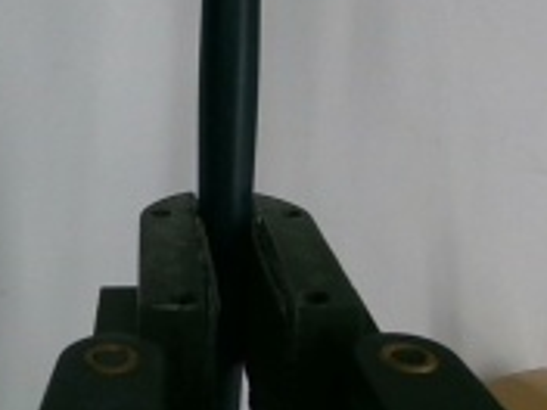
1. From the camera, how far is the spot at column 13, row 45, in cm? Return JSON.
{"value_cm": 15.8}
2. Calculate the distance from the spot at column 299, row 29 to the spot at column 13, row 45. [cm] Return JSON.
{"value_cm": 10.8}
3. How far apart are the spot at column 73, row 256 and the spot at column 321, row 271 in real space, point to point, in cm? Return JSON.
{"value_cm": 9.3}
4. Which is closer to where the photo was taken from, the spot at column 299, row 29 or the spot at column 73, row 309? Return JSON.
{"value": "spot at column 73, row 309"}
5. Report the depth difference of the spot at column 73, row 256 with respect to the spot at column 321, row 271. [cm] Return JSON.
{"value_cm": 7.5}
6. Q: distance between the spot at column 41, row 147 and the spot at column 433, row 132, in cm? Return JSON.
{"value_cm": 17.2}
